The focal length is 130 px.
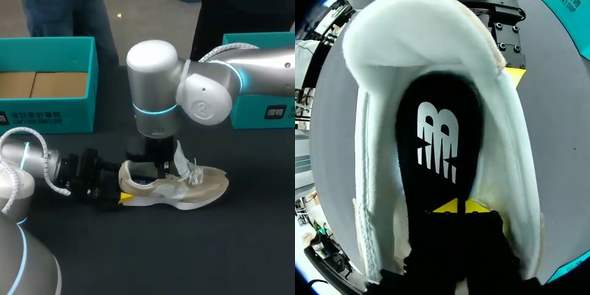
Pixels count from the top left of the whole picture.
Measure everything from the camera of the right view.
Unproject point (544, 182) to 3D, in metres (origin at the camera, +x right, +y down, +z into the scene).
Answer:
(0.111, 0.039, 0.107)

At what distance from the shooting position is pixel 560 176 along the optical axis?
3.96 inches

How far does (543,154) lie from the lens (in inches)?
4.17

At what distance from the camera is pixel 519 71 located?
68 millimetres

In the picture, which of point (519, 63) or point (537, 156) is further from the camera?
point (537, 156)

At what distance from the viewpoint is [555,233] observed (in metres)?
0.100

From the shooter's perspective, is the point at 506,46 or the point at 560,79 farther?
the point at 560,79

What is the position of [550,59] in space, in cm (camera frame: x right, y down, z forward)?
(13.2, -11.8, 9.3)

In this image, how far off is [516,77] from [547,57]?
0.107m

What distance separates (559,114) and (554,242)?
19.5cm

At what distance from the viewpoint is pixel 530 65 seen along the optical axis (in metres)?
0.102

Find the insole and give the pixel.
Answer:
(436, 141)

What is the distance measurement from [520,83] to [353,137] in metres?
0.233

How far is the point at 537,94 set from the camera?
0.103 m

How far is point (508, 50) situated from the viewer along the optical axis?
0.212 feet

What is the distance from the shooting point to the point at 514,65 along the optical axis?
0.066 meters

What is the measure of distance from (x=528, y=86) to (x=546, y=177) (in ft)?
0.342
